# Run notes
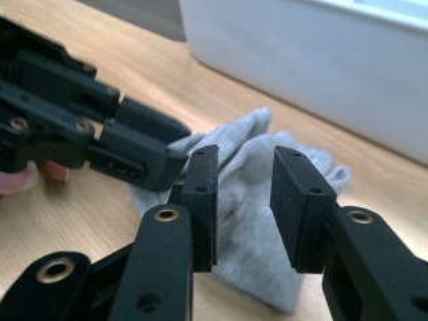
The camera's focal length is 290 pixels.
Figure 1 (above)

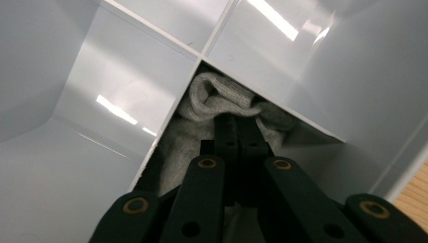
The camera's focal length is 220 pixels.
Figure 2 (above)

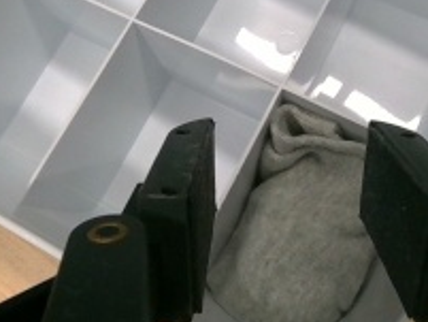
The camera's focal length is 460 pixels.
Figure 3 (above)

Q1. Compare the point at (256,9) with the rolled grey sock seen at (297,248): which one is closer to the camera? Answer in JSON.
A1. {"result": "rolled grey sock seen at (297,248)"}

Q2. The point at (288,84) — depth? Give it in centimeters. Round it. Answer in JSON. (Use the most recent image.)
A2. {"result_cm": 16}

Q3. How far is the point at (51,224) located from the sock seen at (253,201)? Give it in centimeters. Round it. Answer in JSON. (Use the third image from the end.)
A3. {"result_cm": 11}

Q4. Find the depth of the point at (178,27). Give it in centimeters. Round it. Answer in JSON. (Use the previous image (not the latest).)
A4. {"result_cm": 12}

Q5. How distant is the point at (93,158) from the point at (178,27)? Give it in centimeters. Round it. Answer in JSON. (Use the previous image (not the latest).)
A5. {"result_cm": 8}

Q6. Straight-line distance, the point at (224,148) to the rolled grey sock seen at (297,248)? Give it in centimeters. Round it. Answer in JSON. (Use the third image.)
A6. {"result_cm": 7}

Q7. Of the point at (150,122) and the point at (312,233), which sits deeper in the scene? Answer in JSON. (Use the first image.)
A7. {"result": "point at (150,122)"}

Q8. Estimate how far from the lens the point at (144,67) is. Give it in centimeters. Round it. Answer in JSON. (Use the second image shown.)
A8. {"result_cm": 12}

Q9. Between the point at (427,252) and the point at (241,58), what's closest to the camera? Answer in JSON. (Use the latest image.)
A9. {"result": "point at (427,252)"}

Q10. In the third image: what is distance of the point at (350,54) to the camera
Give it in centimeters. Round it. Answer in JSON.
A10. {"result_cm": 21}

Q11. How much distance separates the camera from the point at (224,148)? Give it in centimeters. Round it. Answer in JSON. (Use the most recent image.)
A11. {"result_cm": 21}

